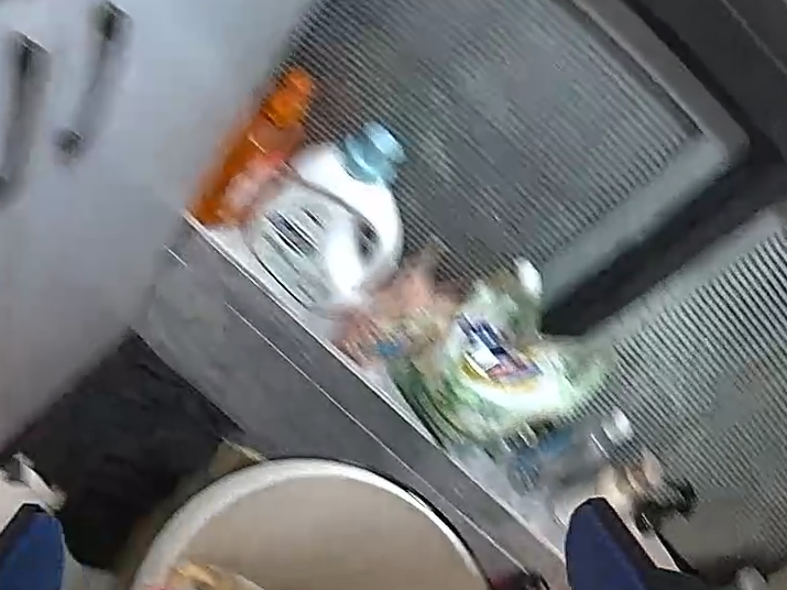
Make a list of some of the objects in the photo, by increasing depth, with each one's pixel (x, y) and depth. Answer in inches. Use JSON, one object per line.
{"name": "orange bottle", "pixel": [261, 149], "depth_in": 30.6}
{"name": "white detergent bottle", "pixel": [330, 235], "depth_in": 31.8}

